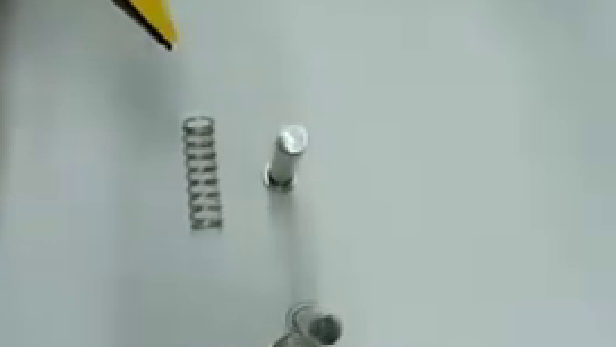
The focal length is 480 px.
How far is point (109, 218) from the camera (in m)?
0.215
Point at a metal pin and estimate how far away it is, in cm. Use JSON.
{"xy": [293, 139], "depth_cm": 17.3}
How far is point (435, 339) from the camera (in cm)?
20.9
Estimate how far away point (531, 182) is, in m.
0.238
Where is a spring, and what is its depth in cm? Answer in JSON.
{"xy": [198, 130], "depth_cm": 22.9}
